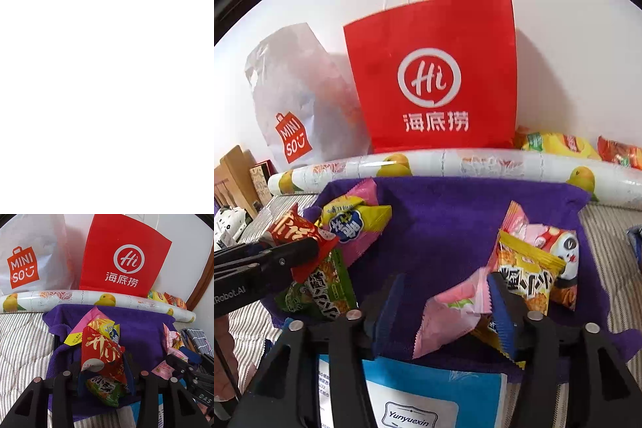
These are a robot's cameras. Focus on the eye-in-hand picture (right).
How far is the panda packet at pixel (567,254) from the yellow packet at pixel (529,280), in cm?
Approx. 5.4 centimeters.
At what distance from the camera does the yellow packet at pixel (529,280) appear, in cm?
Approx. 10.6 centimeters.
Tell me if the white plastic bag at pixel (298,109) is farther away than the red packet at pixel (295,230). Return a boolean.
True
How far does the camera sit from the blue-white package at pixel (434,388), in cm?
Approx. 7.4 centimeters.
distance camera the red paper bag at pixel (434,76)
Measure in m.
Approx. 0.215 meters.
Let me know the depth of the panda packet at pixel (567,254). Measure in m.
Approx. 0.130 meters.
